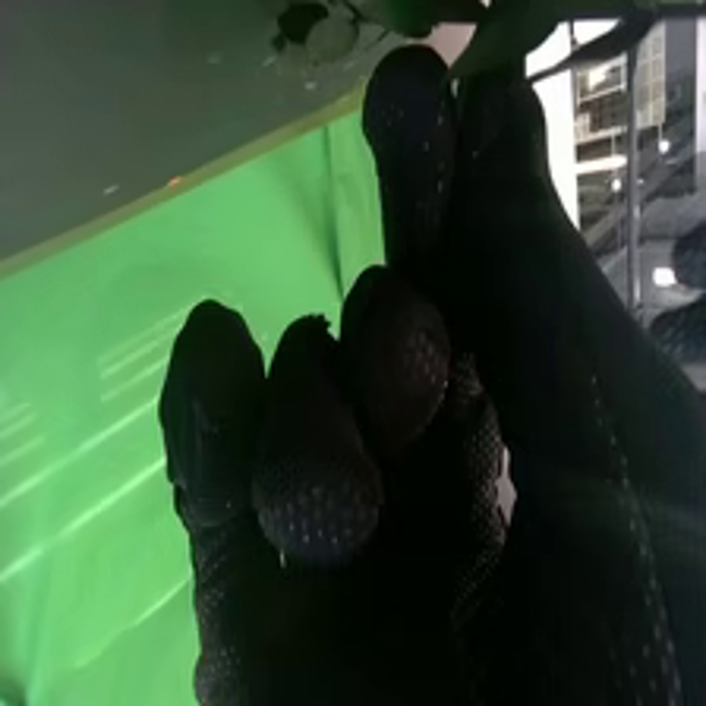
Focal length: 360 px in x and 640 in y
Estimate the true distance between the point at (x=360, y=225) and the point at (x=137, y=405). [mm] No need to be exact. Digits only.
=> 817
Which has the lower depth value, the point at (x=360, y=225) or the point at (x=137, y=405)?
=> point at (x=137, y=405)
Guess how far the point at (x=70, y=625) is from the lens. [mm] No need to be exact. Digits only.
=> 1073
